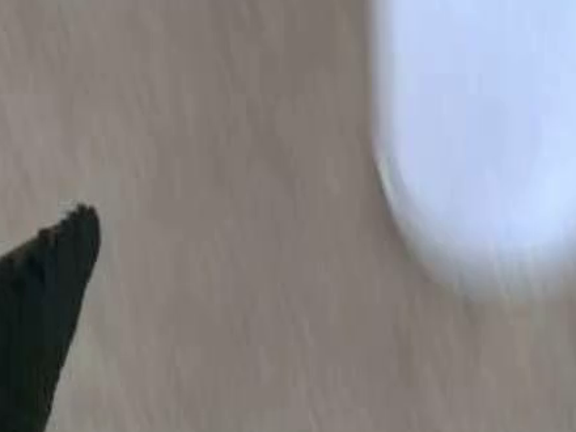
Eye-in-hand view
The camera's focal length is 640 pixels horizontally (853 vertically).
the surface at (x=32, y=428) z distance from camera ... 100 mm.
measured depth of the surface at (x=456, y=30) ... 209 mm.
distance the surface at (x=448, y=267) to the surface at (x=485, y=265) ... 13 mm.
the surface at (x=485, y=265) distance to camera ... 213 mm.
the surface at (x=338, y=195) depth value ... 226 mm.
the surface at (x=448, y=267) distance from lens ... 220 mm.
